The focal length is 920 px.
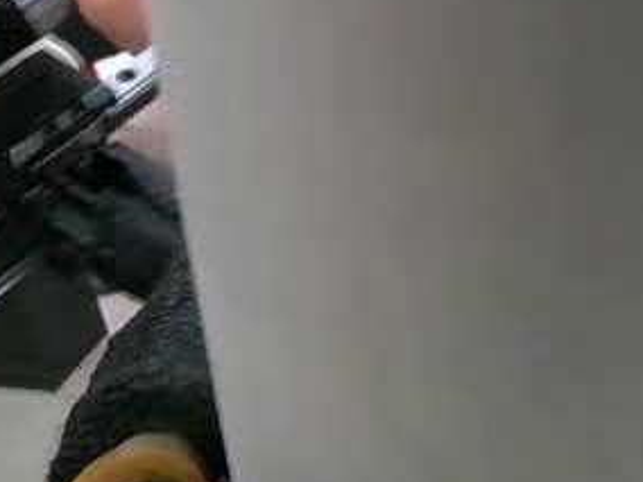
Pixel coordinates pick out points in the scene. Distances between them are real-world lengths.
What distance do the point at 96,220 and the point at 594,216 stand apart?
198 millimetres

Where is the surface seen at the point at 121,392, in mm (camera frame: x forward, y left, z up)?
(70, 14, -11)

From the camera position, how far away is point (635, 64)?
4.2 centimetres

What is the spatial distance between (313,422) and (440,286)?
0.052 ft

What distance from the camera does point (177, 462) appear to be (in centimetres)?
6.9

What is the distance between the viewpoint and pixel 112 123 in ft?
0.775

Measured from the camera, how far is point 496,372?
0.176 ft

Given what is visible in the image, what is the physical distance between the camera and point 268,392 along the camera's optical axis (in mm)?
63

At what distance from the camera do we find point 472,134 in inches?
1.80

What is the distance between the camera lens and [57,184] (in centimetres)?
23.2

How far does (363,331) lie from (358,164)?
0.011 m

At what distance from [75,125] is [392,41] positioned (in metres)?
0.197

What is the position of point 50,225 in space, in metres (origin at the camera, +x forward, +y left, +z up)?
(0.233, 0.066, 0.004)

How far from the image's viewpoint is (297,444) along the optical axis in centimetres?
6.4

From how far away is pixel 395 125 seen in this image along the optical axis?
47 mm

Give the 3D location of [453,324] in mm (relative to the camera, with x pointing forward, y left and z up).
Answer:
(53, -8, -5)
